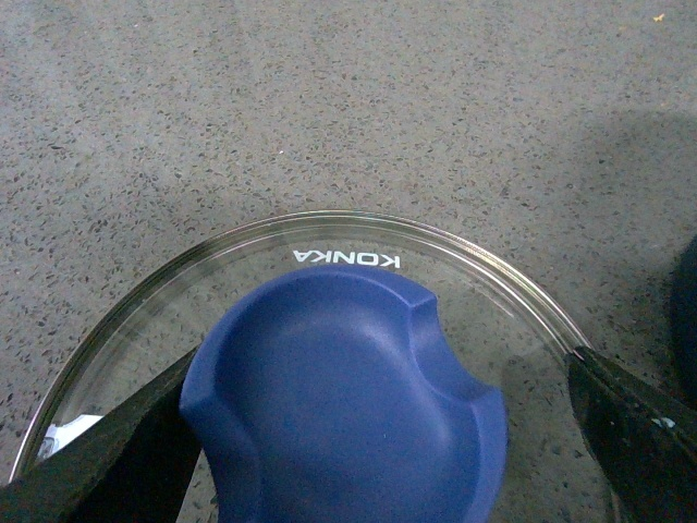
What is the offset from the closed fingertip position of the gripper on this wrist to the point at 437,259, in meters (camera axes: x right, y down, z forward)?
(0.023, -0.024, 0.054)

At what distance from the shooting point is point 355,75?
23.4cm

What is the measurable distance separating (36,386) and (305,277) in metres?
0.098

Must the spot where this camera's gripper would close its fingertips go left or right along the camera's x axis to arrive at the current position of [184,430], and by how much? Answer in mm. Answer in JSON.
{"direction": "left", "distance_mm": 40}

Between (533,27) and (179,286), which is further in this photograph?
(533,27)

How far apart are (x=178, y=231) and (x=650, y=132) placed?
223mm

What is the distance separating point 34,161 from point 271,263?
12.4 cm

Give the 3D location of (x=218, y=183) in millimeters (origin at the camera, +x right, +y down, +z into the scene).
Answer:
(-54, -35, 182)

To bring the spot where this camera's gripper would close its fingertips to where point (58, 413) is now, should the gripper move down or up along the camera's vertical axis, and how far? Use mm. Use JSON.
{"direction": "down", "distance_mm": 20}

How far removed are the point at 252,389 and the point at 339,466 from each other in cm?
2.2

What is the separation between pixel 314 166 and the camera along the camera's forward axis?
7.45 inches

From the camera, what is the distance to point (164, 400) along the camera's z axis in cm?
7.6

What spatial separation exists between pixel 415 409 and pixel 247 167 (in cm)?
13.9

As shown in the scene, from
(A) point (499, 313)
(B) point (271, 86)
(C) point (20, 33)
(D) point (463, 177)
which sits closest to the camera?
(A) point (499, 313)

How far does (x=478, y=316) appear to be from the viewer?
0.469ft

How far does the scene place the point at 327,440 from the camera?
8.1cm

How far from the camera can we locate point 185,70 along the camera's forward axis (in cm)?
23.5

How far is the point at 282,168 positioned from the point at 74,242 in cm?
8.6

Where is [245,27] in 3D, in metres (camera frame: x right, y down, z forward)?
(-0.063, -0.148, 0.265)

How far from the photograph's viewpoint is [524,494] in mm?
112

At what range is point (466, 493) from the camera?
0.070m

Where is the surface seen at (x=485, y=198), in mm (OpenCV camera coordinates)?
(57, -29, 179)

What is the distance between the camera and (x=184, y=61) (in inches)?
9.48

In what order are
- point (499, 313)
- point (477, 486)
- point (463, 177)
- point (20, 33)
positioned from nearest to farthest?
point (477, 486) < point (499, 313) < point (463, 177) < point (20, 33)

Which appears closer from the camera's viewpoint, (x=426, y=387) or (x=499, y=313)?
(x=426, y=387)

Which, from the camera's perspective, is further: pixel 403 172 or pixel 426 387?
pixel 403 172

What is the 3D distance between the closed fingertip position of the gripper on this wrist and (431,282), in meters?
0.055
